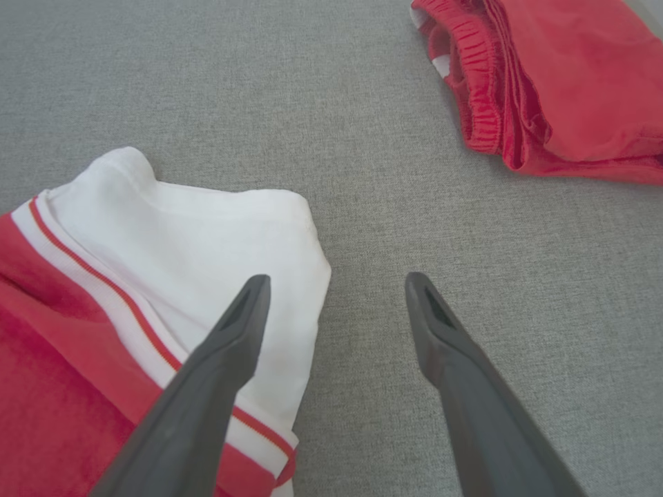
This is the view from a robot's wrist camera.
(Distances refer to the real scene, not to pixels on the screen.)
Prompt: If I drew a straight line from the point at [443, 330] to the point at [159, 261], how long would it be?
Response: 12.9 centimeters.

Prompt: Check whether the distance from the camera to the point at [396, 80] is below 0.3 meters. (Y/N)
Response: Y.

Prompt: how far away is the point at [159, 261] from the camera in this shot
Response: 15.5 centimeters.

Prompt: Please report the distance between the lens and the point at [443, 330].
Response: 8.3 centimeters.

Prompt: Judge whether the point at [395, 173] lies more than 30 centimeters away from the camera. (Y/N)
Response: N.

